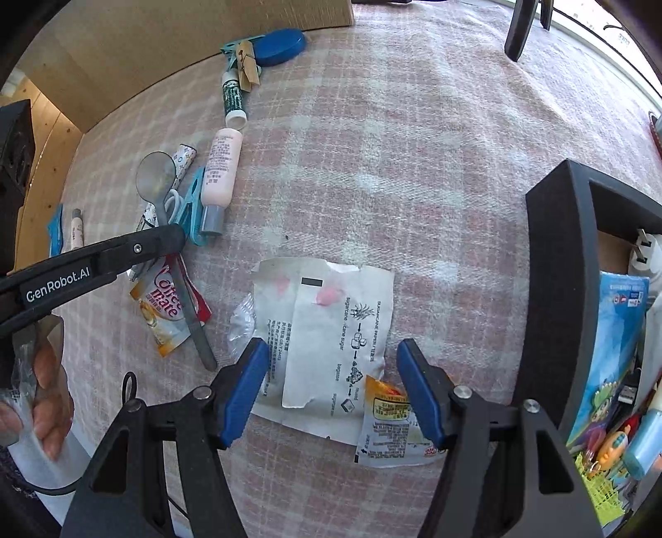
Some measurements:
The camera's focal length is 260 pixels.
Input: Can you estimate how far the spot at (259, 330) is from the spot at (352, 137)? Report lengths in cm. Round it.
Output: ~13 cm.
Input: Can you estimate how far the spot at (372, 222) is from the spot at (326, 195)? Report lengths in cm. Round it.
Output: ~3 cm.
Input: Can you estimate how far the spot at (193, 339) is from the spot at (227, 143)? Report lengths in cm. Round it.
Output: ~15 cm.
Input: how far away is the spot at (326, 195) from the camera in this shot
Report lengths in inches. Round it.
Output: ~6 in.
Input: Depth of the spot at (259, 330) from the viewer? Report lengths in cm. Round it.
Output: ~14 cm.
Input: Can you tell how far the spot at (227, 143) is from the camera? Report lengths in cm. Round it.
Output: ~16 cm.
